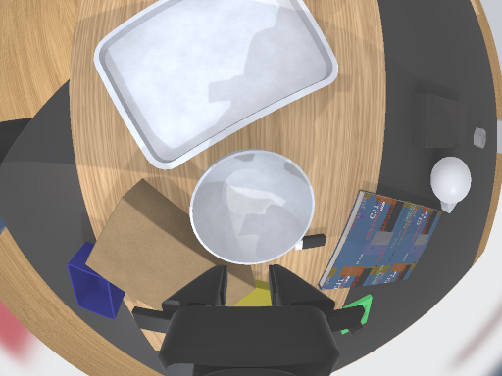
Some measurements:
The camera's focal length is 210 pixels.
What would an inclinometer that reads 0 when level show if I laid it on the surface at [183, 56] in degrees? 0 deg
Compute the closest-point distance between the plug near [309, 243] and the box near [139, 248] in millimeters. 56 millimetres
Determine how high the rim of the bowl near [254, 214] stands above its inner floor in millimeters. 50 millimetres
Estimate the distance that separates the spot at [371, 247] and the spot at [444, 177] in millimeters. 155 millimetres
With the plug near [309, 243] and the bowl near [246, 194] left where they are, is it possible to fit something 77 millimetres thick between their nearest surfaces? no
